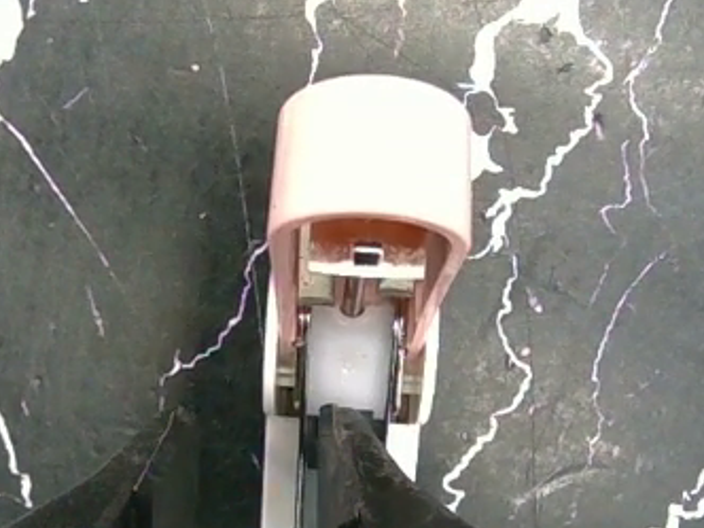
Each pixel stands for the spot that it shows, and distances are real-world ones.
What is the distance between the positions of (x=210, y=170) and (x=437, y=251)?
6.3cm

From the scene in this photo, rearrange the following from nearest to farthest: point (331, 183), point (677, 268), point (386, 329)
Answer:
point (331, 183), point (386, 329), point (677, 268)

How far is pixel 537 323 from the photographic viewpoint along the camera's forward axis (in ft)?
0.553

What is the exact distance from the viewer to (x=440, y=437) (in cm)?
17.2

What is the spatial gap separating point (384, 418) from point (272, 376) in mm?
21

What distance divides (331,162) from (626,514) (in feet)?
0.370

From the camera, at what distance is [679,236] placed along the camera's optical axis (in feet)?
0.545

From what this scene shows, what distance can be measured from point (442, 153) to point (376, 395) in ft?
0.207

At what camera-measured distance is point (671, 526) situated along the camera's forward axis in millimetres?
176

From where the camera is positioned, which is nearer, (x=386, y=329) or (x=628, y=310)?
(x=386, y=329)

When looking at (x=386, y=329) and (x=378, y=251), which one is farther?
(x=386, y=329)

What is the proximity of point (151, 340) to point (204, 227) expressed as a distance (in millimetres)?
23

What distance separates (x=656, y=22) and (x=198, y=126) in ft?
0.261

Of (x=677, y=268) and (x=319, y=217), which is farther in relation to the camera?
(x=677, y=268)

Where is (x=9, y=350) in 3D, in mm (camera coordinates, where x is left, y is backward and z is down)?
(64, -168, 16)

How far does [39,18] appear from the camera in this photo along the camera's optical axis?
6.21 inches

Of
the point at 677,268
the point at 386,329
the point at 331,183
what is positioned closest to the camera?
the point at 331,183

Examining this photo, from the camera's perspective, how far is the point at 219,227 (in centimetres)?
16.4

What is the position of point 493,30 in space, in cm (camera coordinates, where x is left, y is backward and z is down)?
(-2.4, -16.0, -3.9)

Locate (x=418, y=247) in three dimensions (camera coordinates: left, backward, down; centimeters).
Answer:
(-0.7, -10.6, -0.2)

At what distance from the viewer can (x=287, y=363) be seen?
14.5cm

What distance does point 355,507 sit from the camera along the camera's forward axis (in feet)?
0.319

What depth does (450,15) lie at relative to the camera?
159 mm
